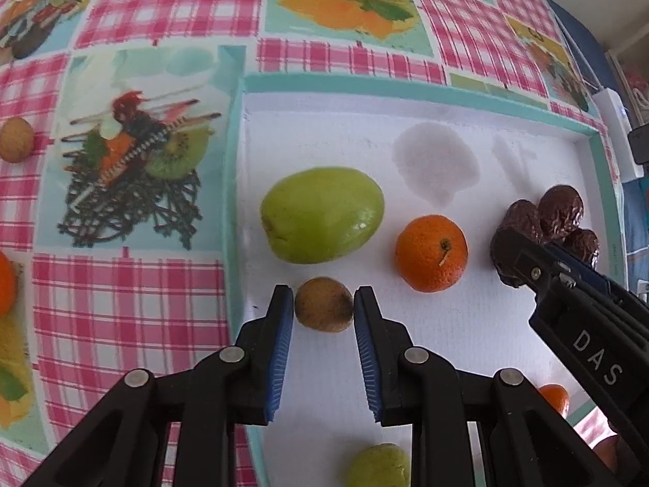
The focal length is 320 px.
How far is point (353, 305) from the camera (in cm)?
12.8
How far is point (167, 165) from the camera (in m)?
0.14
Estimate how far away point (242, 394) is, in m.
0.07
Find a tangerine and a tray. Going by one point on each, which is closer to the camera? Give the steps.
Tangerine: pixel (430, 249), depth ≈ 13.0 cm
Tray: pixel (522, 149), depth ≈ 19.3 cm
Comparison: 13.0 < 19.3
Closer: tangerine
